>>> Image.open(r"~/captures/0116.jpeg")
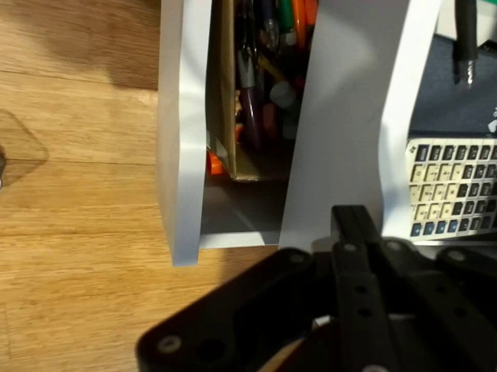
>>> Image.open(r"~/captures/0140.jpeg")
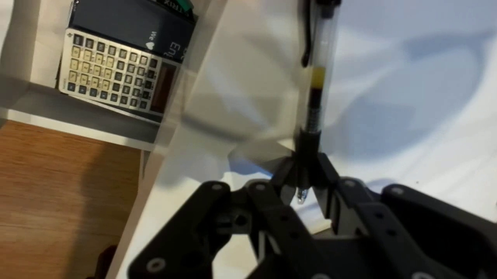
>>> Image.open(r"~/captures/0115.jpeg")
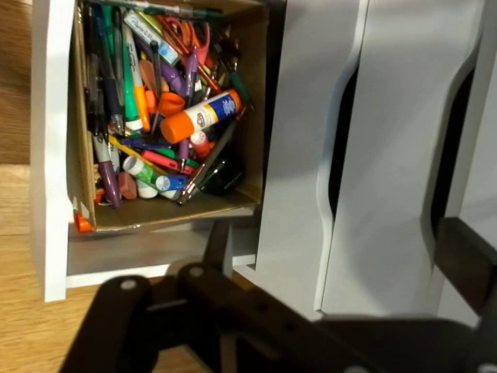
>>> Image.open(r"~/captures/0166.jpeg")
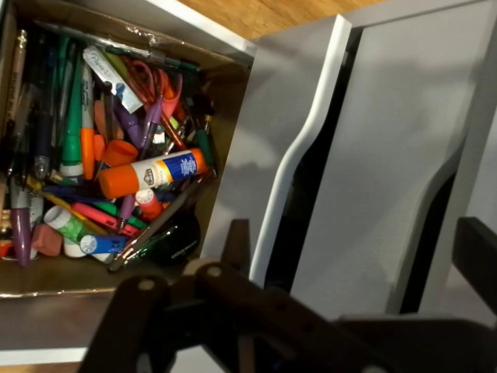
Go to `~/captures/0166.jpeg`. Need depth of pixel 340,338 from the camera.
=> Around 77 millimeters.
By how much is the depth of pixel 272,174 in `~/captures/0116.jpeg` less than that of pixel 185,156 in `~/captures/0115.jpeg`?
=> 151 millimeters.
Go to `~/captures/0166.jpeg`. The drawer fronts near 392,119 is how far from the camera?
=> Around 242 millimeters.
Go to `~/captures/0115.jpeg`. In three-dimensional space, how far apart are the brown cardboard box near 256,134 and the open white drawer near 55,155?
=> Around 216 millimeters.
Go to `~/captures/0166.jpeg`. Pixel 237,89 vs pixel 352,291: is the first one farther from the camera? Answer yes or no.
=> Yes.
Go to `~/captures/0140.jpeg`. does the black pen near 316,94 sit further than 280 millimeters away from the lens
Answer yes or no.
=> No.
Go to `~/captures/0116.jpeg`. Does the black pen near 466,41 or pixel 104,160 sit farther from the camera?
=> Pixel 104,160.
